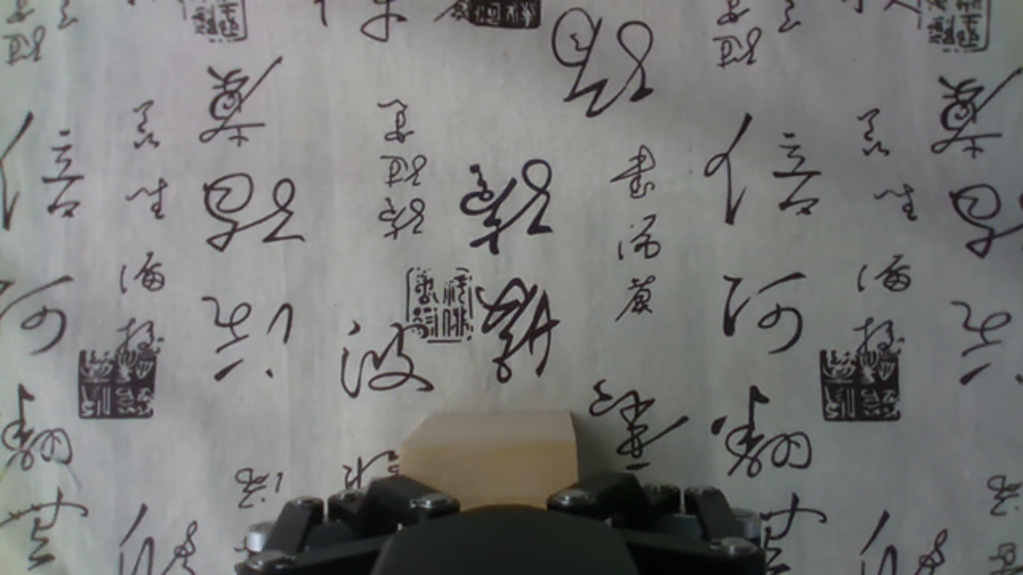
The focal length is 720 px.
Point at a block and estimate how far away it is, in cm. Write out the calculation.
Pixel: (499, 457)
Opposite edges: (400, 463), (576, 459)
Apparent size = √((576 - 400)² + (463 - 459)²) = 176 px
Actual size ≈ 5.9 cm
Depth = focal length · actual size / apparent size = 720 · 5.9 / 176 = 24.1 cm
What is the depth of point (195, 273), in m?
0.308
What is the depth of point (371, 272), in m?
0.305
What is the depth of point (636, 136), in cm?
29.8
